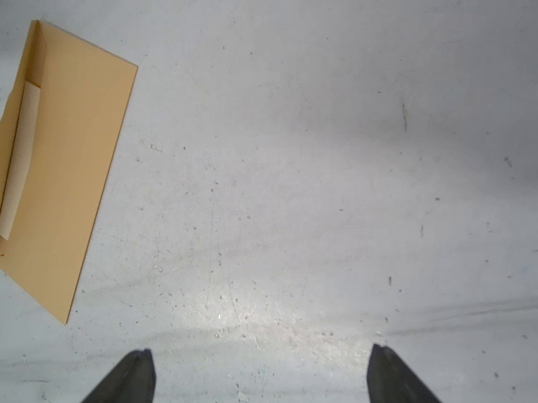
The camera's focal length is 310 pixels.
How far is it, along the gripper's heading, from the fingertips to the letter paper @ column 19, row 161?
19.6 cm
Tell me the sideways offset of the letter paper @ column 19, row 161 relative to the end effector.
left by 21.5 cm
